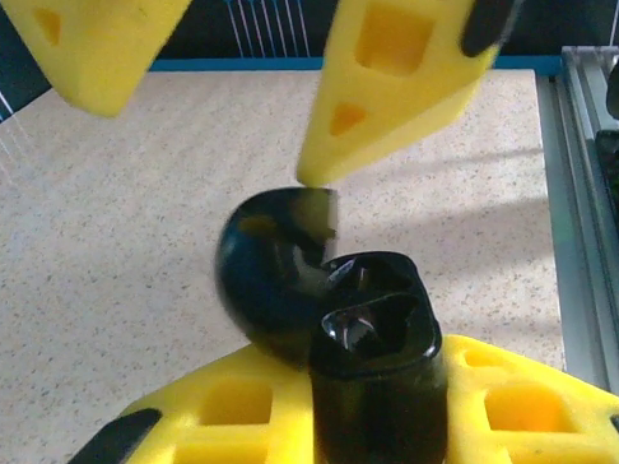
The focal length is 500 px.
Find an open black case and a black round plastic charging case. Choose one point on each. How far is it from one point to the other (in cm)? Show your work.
Open black case: at (366, 381), depth ~ 6.2 cm
Black round plastic charging case: at (305, 287), depth ~ 6.7 cm
Difference across the image ~ 1.4 cm
Depth difference = 6.7 - 6.2 = 0.5 cm
Distance = sqrt(difference across the image**2 + depth difference**2) = sqrt(1.4**2 + 0.5**2) = 1.5 cm
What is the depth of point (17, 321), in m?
0.386
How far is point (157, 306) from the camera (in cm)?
38.5
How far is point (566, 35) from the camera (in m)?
0.657
